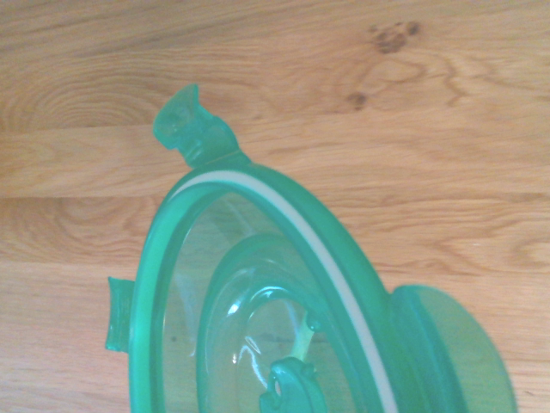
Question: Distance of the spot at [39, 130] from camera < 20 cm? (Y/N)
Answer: N

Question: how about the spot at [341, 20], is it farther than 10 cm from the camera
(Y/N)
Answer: Y

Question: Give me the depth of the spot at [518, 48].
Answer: approx. 29.3 cm

